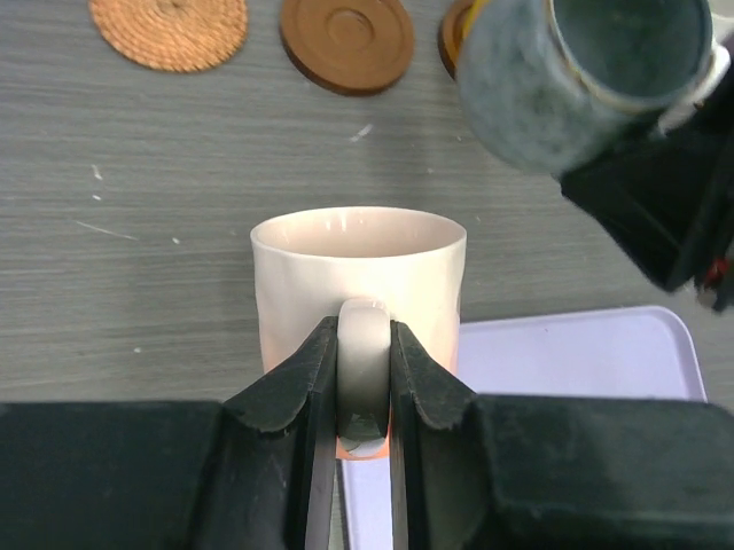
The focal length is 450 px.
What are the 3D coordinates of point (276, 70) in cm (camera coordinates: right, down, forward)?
(-6.9, -15.7, 34.0)

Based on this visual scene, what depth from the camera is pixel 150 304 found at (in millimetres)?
280

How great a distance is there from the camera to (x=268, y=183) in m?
0.318

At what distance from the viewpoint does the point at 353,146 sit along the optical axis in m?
0.343

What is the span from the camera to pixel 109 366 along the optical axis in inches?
10.46

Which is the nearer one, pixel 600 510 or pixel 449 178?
pixel 600 510

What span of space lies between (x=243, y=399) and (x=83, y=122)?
0.968 feet

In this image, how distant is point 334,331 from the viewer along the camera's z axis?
12.9 centimetres

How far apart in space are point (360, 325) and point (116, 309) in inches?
8.50

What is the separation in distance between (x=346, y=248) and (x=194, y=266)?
13.1 centimetres

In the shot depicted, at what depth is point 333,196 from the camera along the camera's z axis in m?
0.330

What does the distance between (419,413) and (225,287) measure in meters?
0.246

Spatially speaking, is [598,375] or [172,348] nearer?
[172,348]

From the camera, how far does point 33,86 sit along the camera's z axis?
11.37 inches

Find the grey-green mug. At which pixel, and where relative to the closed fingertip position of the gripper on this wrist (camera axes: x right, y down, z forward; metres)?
[574,80], offset (0.082, -0.093, 0.023)

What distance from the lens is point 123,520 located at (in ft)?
0.096

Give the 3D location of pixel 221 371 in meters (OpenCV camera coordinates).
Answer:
(-0.092, 0.060, 0.282)

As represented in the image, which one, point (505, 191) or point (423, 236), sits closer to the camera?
point (423, 236)
